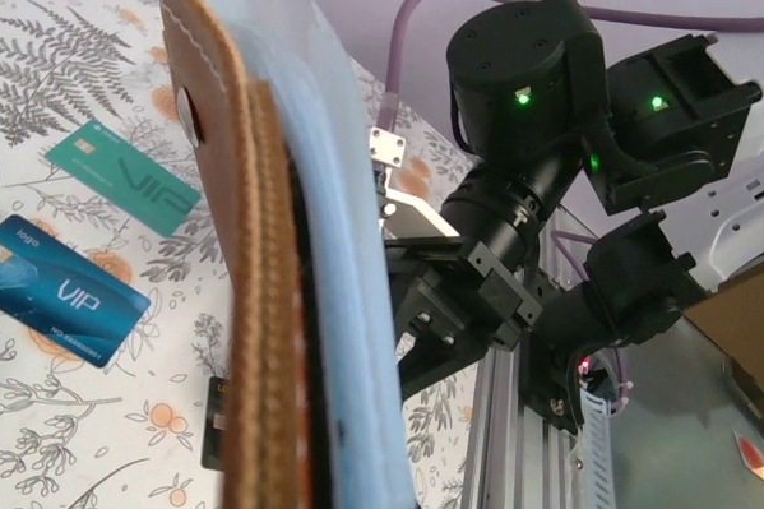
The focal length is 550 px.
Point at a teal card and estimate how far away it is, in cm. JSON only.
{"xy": [96, 156], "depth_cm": 34.8}
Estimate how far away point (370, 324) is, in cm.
7.3
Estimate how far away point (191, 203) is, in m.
0.375
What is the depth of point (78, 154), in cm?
34.0
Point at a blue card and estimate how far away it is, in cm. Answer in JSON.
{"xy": [21, 271], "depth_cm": 28.0}
